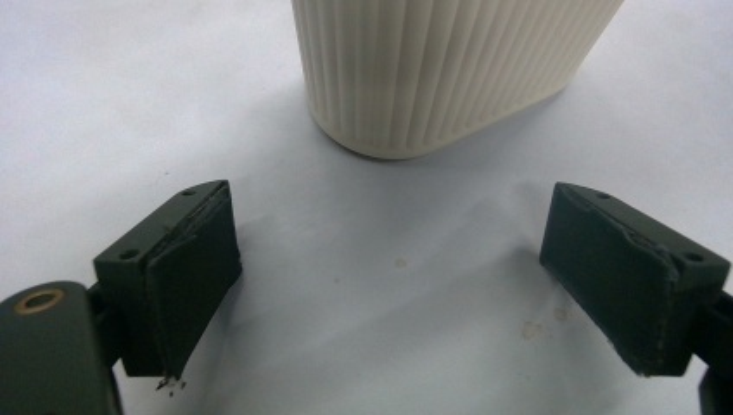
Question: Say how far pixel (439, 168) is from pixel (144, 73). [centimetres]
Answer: 10.7 centimetres

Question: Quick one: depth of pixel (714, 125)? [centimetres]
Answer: 12.3 centimetres

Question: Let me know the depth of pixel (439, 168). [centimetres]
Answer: 11.7 centimetres

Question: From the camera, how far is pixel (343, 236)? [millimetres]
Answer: 107 millimetres

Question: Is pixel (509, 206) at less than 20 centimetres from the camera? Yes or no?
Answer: Yes

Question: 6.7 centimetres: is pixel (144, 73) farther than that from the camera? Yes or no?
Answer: Yes

